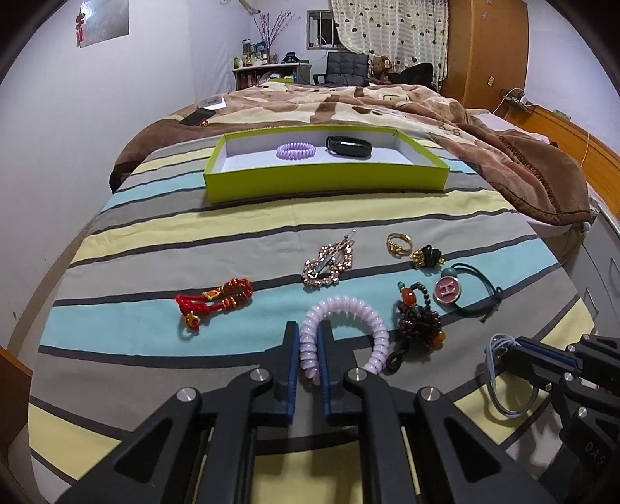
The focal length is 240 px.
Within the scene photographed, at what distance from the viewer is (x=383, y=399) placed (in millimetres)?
64

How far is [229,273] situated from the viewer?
0.16 m

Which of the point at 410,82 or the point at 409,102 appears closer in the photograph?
the point at 409,102

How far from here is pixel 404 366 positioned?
0.383 feet

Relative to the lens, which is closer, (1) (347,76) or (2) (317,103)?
(2) (317,103)

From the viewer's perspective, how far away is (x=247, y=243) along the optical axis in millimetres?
184

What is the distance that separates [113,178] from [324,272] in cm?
90.0

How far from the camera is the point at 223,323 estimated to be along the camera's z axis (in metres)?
0.14

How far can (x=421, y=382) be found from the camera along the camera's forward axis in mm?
109

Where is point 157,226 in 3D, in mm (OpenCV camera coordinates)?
(-148, -39, 202)

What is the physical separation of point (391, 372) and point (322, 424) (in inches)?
1.81

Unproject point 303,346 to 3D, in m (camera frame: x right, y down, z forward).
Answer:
(-0.002, 0.040, 0.116)

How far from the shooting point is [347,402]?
0.07m

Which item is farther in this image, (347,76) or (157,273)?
(347,76)

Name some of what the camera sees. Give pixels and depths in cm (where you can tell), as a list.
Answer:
- green tray (325,182): 22.6 cm
- striped bedspread (155,240): 18.8 cm
- pink coil band (343,333)

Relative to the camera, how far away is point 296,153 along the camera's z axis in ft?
0.94

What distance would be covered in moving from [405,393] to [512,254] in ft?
0.71

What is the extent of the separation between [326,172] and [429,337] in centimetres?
17.2
